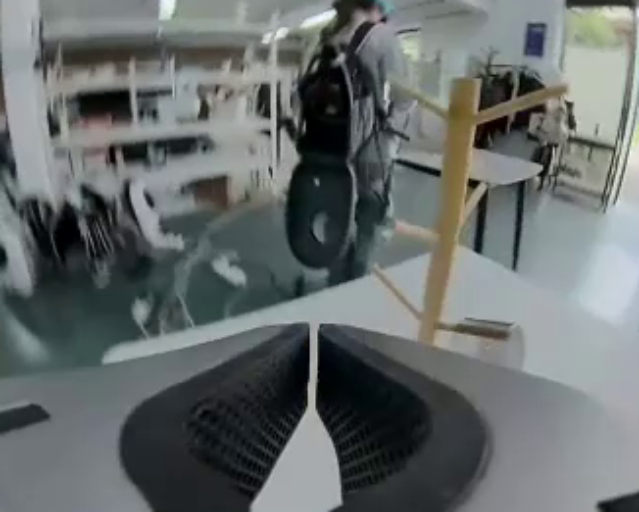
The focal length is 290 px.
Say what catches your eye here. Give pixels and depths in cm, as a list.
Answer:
- tree (447,204): 22.1 cm
- cup (496,334): 23.8 cm

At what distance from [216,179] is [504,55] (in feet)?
13.410

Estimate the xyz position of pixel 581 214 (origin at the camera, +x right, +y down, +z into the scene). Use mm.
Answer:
(2821, -291, 2578)

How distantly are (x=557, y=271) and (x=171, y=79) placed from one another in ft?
11.639

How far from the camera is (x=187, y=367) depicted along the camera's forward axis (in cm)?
8.0

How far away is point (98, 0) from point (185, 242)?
3.653 metres

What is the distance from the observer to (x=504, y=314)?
0.451 m

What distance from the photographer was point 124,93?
2163 mm

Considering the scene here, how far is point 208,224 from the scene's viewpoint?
2.551 m

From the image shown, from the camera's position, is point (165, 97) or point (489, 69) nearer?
point (165, 97)

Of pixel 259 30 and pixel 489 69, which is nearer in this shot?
pixel 259 30

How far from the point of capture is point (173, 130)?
236.2 cm

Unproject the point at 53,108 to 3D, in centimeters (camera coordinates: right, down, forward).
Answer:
(-216.6, -104.9, 168.9)

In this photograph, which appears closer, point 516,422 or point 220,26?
point 516,422

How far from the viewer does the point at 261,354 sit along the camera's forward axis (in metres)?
0.093

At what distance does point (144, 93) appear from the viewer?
2189 millimetres

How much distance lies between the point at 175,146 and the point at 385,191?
2436 mm

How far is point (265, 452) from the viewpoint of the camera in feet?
0.309
